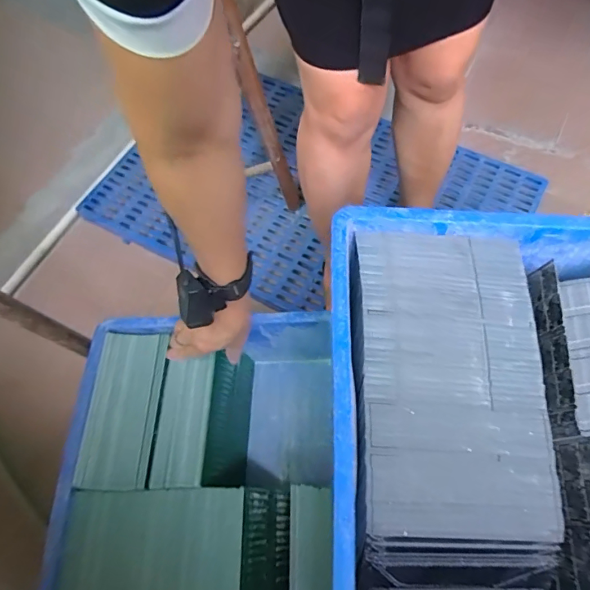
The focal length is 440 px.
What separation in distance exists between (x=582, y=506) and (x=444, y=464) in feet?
0.507

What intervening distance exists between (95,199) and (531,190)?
1053mm

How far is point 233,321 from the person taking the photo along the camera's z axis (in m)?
0.557

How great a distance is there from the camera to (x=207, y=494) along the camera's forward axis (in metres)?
0.543

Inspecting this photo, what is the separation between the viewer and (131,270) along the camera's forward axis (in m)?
1.087

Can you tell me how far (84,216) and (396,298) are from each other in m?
0.928

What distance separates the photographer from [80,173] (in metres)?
1.204

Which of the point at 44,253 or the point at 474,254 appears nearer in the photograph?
the point at 474,254

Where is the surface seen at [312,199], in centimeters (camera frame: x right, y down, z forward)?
(3.2, -14.8, 71.3)

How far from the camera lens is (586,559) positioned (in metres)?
0.365

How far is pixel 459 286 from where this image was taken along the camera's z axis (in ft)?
1.515

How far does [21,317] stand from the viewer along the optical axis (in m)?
0.592

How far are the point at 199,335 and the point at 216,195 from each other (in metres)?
0.205

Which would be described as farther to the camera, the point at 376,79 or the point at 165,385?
the point at 165,385

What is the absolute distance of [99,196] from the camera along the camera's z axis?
3.824ft

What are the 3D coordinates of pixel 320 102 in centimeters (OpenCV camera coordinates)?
(3.6, -23.4, 56.9)

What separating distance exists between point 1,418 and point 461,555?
0.874m

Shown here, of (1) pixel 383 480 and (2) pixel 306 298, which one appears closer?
(1) pixel 383 480

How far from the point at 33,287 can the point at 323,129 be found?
2.614 feet

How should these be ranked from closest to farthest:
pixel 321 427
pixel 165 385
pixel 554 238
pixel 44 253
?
pixel 554 238 < pixel 165 385 < pixel 321 427 < pixel 44 253

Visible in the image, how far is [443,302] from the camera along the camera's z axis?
0.456 m

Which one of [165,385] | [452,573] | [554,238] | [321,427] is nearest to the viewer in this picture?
[452,573]

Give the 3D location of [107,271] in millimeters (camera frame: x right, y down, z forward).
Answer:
(-424, -48, 1095)
